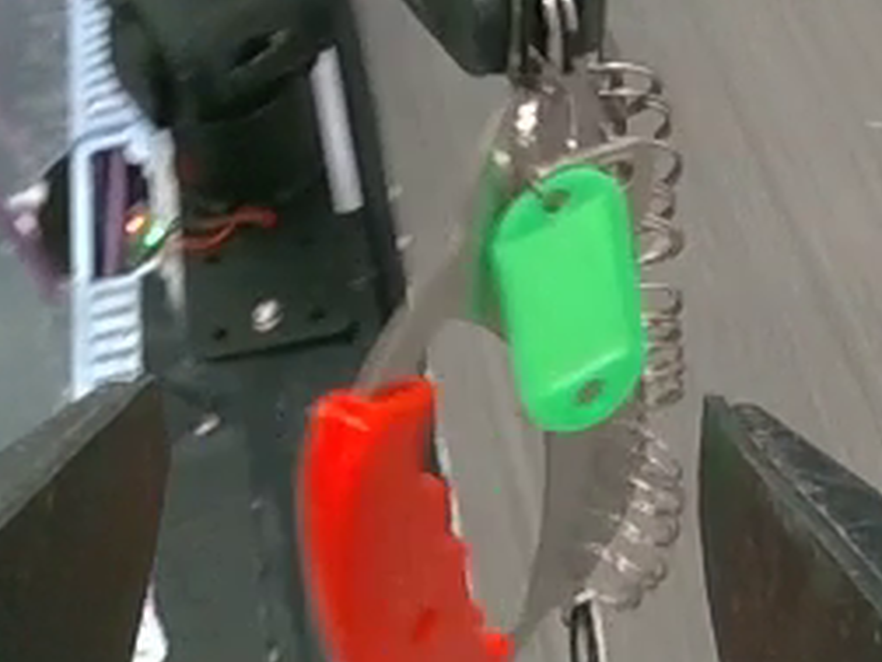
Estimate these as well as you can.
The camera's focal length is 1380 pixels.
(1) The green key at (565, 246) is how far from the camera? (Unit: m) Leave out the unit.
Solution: 0.173
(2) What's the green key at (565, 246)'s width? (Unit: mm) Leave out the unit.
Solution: 18
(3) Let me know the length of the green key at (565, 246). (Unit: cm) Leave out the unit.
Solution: 3.2
